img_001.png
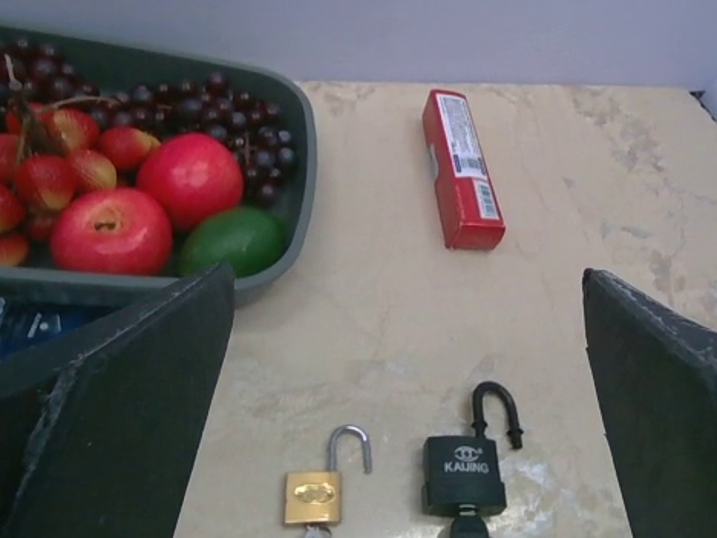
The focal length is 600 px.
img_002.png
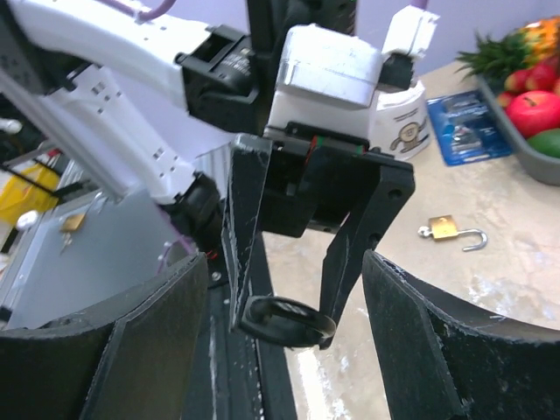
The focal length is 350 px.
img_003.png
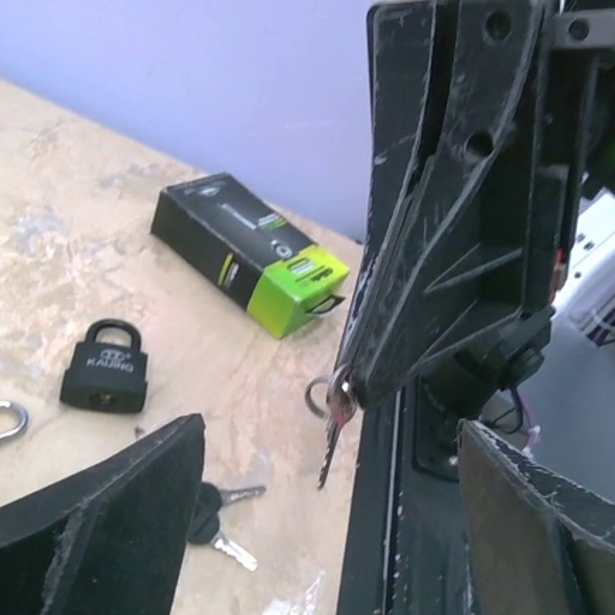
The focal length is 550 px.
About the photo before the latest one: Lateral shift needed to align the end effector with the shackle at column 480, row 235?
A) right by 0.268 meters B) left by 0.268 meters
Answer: A
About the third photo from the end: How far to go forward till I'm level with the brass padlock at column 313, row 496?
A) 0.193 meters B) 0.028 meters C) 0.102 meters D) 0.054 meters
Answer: B
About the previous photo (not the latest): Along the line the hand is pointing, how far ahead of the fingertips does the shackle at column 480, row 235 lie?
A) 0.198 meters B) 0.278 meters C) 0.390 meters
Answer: A
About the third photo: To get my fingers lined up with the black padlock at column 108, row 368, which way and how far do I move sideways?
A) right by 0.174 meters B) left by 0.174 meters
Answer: B
